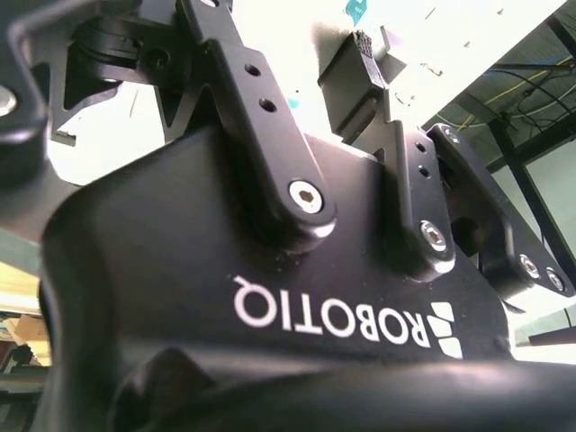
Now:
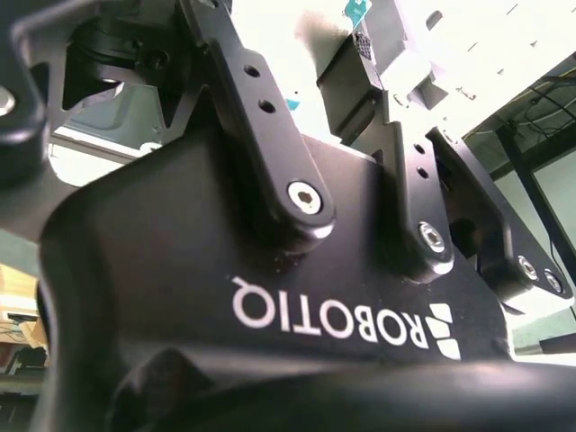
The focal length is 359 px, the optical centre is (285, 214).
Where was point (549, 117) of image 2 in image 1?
[543, 109]
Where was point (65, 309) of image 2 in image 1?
on the gripper
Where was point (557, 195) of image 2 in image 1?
[550, 189]
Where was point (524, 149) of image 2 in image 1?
[517, 143]
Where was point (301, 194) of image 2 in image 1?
moved
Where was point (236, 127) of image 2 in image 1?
on the gripper
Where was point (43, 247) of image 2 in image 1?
on the gripper
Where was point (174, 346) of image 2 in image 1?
on the gripper
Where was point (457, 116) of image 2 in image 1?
[422, 88]
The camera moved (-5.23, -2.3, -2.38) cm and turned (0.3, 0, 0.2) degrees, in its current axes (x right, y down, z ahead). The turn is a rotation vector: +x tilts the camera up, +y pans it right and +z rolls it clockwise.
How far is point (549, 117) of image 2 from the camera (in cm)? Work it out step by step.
Same point in image 1: (543, 109)
Lens distortion: small
Without the rotation = (543, 109) rotated by (-0.3, 0, -0.2) degrees = (542, 110)
Parallax in x = 542 - 549 = -7 px, too small to triangulate
Depth by eye ~ 162.8 cm
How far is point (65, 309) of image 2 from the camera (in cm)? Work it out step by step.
Same point in image 1: it moves with the camera, so can't triangulate
Depth by eye ~ 5.7 cm
